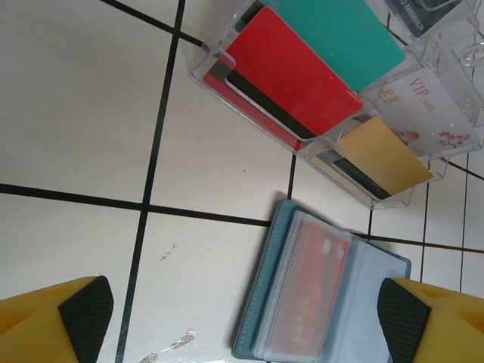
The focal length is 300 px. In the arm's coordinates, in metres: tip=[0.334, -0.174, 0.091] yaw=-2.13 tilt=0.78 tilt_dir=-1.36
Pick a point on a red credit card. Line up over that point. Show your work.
Red credit card: pixel (273, 58)
Going straight down, the gripper lands at: (156, 252)
Gap right in the picture ≈ 0.049 m
Gap up in the picture ≈ 0.104 m
Picture right, in the arm's axes = (cos(yaw), sin(yaw)) = (cos(-2.13), sin(-2.13)) = (-0.531, -0.848)
Picture up, in the arm's axes = (-sin(yaw), cos(yaw)) = (0.848, -0.531)
Move = gap right * picture right + gap up * picture up = 0.049 * (-0.531, -0.848) + 0.104 * (0.848, -0.531) = (0.062, -0.097) m
New position = tip + move = (0.334, -0.174) + (0.062, -0.097) = (0.396, -0.271) m
Distance to move = sqrt(0.062^2 + (-0.097)^2) = 0.115 m
Already lined up (within 0.02 m)? 0.115 >= 0.02, so no
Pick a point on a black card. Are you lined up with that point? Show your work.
Black card: pixel (417, 18)
Going straight down, the gripper lands at: (156, 252)
Gap right in the picture ≈ 0.123 m
Gap up in the picture ≈ 0.131 m
Picture right, in the arm's axes = (cos(yaw), sin(yaw)) = (cos(-2.13), sin(-2.13)) = (-0.531, -0.848)
Picture up, in the arm's axes = (-sin(yaw), cos(yaw)) = (0.848, -0.531)
Move = gap right * picture right + gap up * picture up = 0.123 * (-0.531, -0.848) + 0.131 * (0.848, -0.531) = (0.046, -0.174) m
New position = tip + move = (0.334, -0.174) + (0.046, -0.174) = (0.380, -0.348) m
Distance to move = sqrt(0.046^2 + (-0.174)^2) = 0.180 m
Lined up (within 0.02 m)? 0.180 >= 0.02, so no
